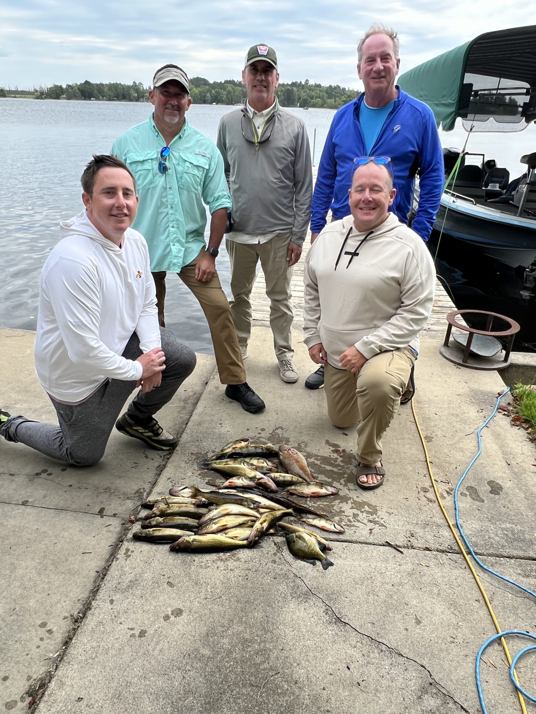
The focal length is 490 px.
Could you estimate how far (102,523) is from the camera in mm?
2592

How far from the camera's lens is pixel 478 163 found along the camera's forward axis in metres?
22.7

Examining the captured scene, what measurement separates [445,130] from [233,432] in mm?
7637

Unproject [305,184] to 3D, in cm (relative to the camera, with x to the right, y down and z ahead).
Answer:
(31, -140, 398)

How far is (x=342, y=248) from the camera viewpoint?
122 inches

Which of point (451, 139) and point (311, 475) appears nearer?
point (311, 475)

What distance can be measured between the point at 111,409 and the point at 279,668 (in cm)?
165

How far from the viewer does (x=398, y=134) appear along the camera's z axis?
346 cm

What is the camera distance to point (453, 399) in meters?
4.03

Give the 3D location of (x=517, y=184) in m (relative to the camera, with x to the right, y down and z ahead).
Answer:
(5.49, -3.80, 10.83)

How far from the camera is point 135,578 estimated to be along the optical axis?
226cm

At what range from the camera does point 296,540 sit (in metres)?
2.47

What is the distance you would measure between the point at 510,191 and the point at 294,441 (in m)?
10.3

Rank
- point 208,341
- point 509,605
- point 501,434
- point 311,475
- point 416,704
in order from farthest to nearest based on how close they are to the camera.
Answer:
point 208,341, point 501,434, point 311,475, point 509,605, point 416,704

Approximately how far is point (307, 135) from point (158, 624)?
11.4 feet

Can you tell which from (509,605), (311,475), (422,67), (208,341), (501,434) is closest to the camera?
(509,605)

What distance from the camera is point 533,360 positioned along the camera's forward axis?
16.1 ft

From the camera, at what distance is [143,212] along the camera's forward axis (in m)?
3.47

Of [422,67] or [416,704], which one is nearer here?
[416,704]

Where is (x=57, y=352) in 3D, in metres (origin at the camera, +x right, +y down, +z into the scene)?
(-1.15, -0.03, 2.68)

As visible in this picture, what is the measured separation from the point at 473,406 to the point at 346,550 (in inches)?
78.2

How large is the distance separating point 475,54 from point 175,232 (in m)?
7.47

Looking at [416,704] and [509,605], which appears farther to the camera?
[509,605]
